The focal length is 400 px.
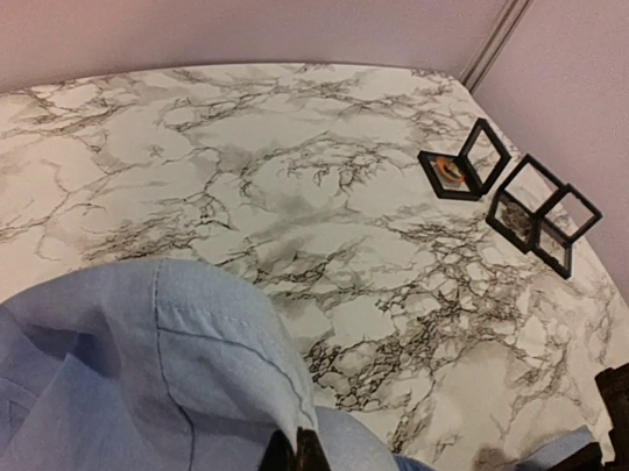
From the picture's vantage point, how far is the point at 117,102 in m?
0.38

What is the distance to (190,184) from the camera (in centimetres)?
34.3

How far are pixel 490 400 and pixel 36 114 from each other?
52.6 cm

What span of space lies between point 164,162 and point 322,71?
11.38 inches

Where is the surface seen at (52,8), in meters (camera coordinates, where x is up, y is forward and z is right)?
(0.237, 0.300, -0.264)

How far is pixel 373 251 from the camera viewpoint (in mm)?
367

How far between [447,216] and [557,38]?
1.450 ft

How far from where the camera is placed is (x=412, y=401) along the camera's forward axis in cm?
29.0

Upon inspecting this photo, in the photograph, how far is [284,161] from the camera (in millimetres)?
399

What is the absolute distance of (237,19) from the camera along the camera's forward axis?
1.403 feet

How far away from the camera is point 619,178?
1.709 feet

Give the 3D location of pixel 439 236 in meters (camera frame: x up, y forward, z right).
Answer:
(-0.001, 0.409, 0.133)

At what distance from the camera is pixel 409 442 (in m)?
0.27

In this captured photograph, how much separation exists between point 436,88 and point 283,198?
0.41 metres

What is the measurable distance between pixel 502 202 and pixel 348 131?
22.4 cm

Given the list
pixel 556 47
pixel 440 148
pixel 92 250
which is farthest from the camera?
pixel 556 47

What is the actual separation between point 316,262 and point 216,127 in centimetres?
18.1

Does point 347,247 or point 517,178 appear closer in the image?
point 347,247

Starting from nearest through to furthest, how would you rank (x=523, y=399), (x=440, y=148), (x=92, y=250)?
1. (x=92, y=250)
2. (x=523, y=399)
3. (x=440, y=148)

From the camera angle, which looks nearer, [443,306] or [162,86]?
[443,306]

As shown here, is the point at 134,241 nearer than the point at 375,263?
Yes

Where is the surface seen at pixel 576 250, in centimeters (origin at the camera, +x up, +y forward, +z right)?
(-2.0, 49.7, 38.4)

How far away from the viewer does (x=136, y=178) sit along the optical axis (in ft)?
1.08
